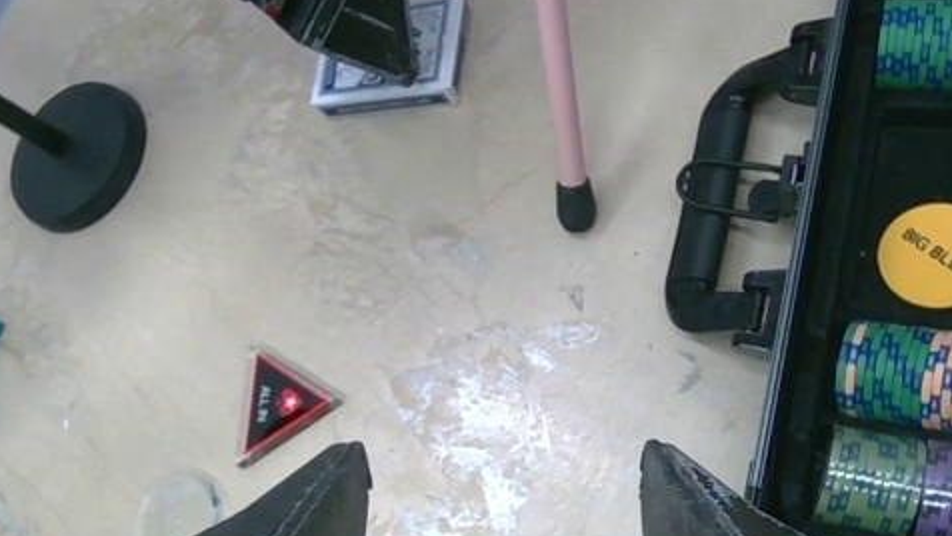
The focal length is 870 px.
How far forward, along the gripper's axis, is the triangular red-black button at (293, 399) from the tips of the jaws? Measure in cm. Something like 22.7 cm.
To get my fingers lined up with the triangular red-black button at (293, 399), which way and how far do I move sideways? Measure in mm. That's 115 mm left.
